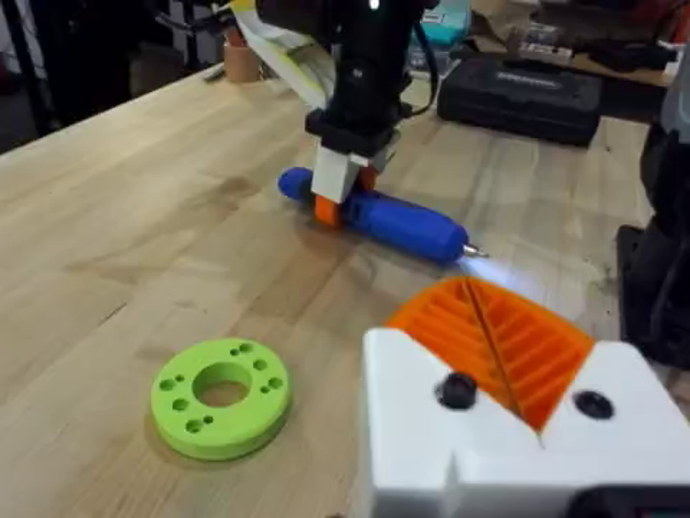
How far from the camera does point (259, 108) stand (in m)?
0.786

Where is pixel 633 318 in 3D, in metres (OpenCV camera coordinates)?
(0.234, 0.049, 0.427)

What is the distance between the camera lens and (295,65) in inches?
19.20

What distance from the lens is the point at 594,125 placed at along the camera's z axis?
73.2 centimetres

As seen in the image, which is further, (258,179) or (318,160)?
(258,179)

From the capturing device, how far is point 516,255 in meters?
0.512

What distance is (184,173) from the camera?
608 mm

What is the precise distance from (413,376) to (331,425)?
9.41 inches

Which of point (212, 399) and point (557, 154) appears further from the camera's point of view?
point (557, 154)

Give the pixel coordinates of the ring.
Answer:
(222,396)

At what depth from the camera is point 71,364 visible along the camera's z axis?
36.9 cm

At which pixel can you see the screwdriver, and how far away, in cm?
(390, 223), 49.4 cm

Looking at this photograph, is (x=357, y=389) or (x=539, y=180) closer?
(x=357, y=389)

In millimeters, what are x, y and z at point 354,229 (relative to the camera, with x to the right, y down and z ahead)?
(9, -30, 526)

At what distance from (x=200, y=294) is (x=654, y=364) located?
0.364 meters

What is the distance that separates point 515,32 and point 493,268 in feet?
3.402

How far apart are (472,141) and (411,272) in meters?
0.328

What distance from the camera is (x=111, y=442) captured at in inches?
12.63

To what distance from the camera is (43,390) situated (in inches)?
13.74
